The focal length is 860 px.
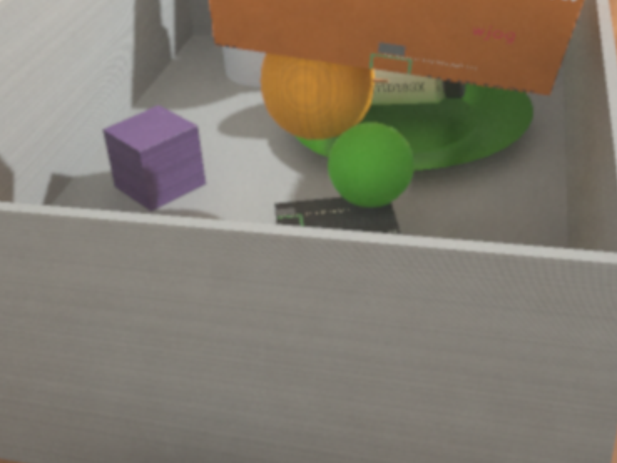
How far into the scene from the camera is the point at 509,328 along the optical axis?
336mm

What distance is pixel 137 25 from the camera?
0.810m

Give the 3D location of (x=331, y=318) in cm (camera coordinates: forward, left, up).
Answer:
(35.4, -0.9, -3.5)

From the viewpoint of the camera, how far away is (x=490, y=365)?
0.349m

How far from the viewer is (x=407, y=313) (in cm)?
34.3

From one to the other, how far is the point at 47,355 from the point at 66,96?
0.332 meters

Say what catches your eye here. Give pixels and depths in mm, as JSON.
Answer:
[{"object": "cube", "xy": [154, 157], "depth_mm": 641}, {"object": "ball", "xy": [370, 164], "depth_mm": 557}]

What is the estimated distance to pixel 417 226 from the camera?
624 millimetres

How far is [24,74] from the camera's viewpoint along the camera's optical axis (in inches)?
24.45

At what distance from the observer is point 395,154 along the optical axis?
1.838ft

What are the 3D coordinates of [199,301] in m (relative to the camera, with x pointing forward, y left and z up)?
(0.365, 0.046, -0.030)

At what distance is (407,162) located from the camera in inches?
22.32
